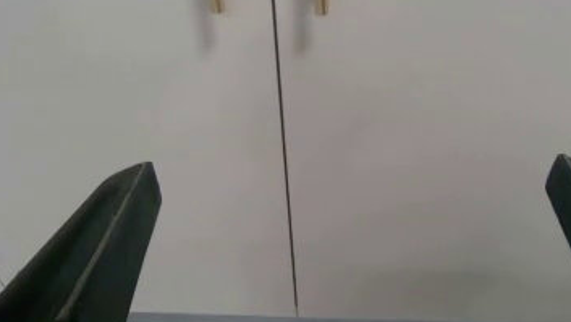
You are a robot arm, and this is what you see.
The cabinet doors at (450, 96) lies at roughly 449 millimetres from the camera.
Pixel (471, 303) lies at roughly 636 millimetres from the camera.
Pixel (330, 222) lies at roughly 551 millimetres from the camera.
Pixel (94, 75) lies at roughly 454 millimetres from the camera.
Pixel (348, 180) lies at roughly 514 millimetres from the camera.
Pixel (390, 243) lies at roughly 569 millimetres from the camera.
